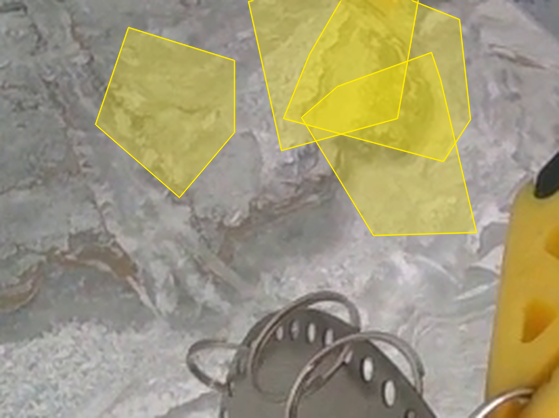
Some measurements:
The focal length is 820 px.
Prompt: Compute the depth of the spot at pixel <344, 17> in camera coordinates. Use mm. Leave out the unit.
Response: 527

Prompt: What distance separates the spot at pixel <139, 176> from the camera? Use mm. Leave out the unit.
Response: 404

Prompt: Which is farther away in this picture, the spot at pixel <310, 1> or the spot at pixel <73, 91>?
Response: spot at pixel <310, 1>

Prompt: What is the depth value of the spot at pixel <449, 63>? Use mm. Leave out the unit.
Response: 544

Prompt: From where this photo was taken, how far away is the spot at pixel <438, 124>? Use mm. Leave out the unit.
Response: 507

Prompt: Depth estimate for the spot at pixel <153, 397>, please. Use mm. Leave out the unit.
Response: 349

